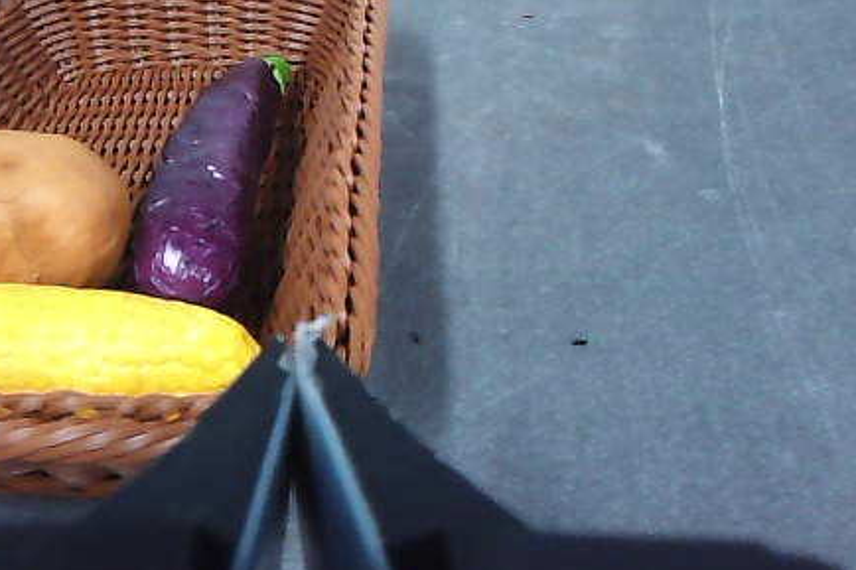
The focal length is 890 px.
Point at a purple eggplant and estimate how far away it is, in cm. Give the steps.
Location: (194, 227)
Edge pixels: (161, 162), (257, 185)
Size in the image = sqrt((257 - 161)^2 + (185 - 162)^2) = 99 px
Real size: about 3.2 cm
Depth = focal length * real size / size in the image = 890 * 3.2 / 99 = 28.8 cm
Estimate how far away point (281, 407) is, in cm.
10.3
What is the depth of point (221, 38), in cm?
42.0
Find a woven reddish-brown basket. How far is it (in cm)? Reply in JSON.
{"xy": [91, 44], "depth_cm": 42.6}
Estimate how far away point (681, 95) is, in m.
0.399
